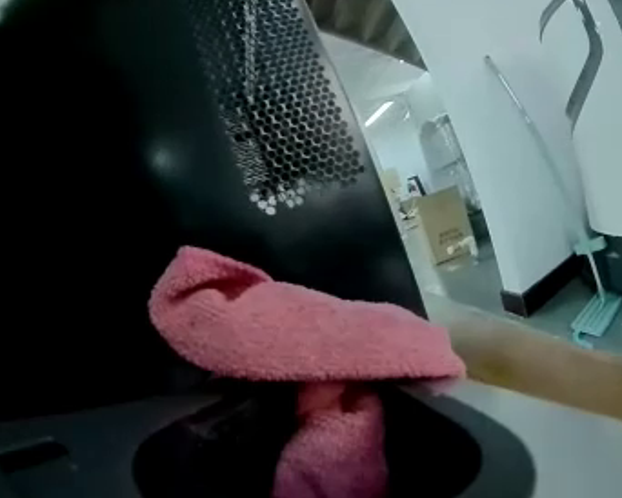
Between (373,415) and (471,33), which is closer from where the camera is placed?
(373,415)

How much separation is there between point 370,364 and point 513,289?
1.191m

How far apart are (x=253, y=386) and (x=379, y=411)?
0.044 metres

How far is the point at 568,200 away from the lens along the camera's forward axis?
0.917 meters

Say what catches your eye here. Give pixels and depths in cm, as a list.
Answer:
- cloth [299, 322]: 8.7 cm

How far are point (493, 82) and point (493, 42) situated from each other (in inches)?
8.35

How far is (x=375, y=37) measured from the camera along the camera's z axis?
2.192 meters

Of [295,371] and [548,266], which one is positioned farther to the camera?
[548,266]

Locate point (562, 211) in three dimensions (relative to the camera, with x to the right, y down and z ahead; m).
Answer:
(1.092, -0.152, 0.917)

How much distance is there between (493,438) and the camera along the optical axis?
0.177 ft

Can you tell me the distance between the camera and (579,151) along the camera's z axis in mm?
682

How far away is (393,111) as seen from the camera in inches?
148.11

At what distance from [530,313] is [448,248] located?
1.037 metres

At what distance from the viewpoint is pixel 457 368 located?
0.086 metres

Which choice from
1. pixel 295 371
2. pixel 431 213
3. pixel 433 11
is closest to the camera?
pixel 295 371

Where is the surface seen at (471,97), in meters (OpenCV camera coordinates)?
(0.596, -0.567, 0.842)

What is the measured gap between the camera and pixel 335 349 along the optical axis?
0.083 metres

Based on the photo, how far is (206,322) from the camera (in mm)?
84
